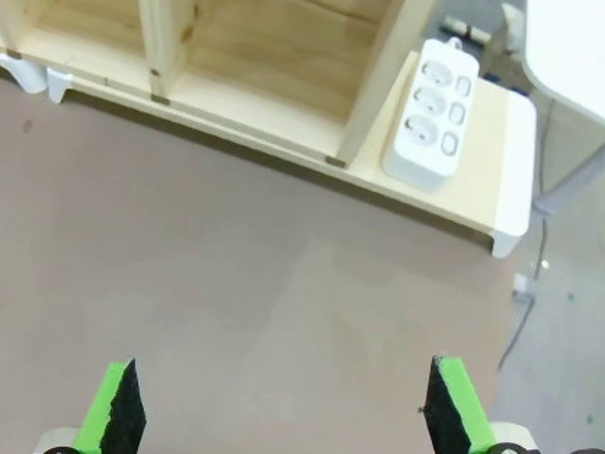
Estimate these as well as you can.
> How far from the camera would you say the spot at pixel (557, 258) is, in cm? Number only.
169.9
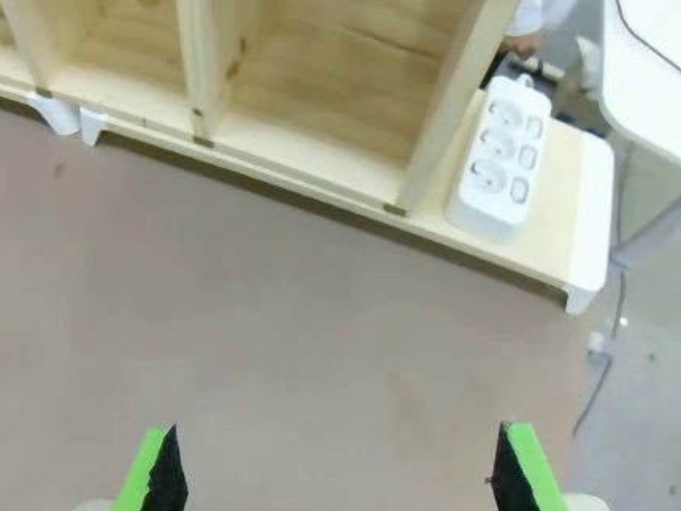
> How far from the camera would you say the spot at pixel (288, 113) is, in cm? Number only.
54.4
